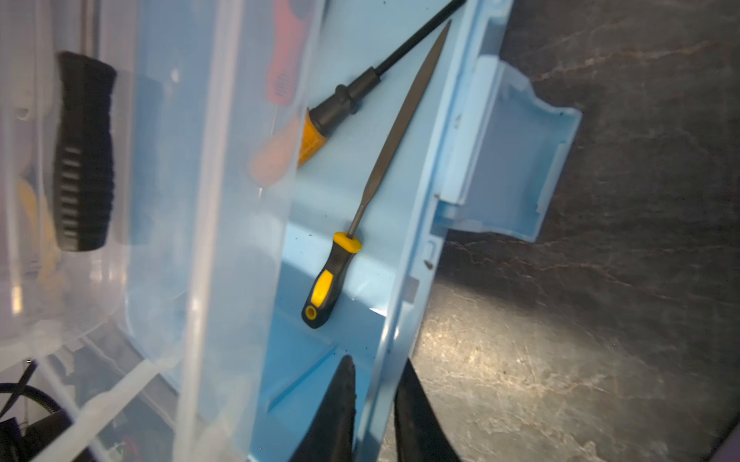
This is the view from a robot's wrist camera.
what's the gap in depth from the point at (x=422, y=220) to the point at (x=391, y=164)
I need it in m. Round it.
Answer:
0.08 m
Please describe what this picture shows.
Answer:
The picture shows several hand tools in a light blue plastic container with a translucent tray, resting on a dark, veined surface, with the dark tips of a gripper visible at the bottom edge.
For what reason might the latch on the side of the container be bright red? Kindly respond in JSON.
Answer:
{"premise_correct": false, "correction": "The latch on the side of the container is not bright red; it is light blue."}
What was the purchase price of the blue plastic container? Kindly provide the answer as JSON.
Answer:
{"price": null, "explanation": "The purchase price of the container cannot be determined from the photo."}
